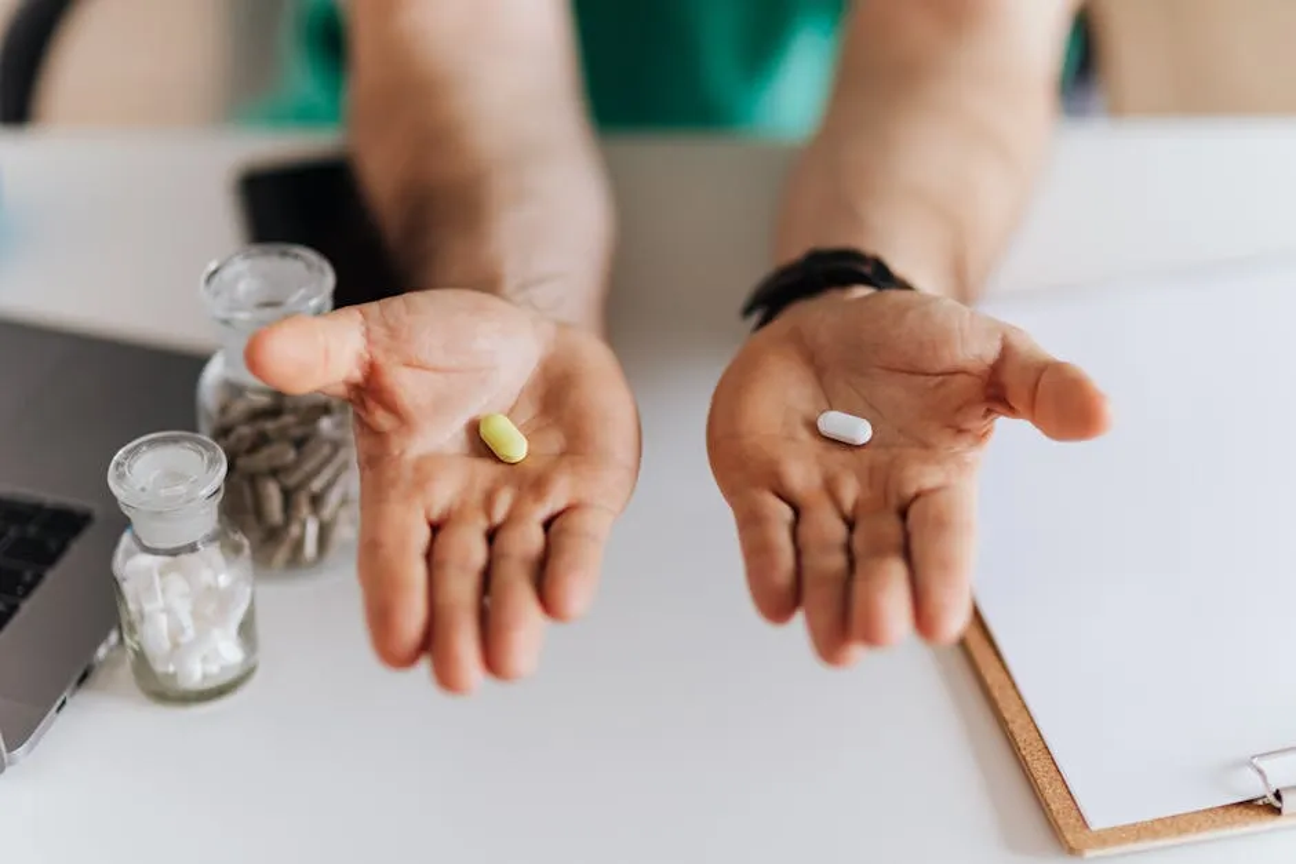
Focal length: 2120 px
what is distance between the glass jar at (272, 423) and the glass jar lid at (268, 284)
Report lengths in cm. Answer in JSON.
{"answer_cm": 4.5}
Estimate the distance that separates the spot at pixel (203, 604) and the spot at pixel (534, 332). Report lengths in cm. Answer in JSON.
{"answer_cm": 13.5}
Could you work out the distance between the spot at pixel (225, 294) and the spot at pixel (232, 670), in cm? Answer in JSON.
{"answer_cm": 12.0}
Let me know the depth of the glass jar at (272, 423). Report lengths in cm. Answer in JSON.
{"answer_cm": 69.0}
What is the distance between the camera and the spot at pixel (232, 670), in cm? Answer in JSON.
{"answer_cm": 66.9}
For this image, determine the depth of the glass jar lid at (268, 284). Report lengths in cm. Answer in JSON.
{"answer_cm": 68.8}
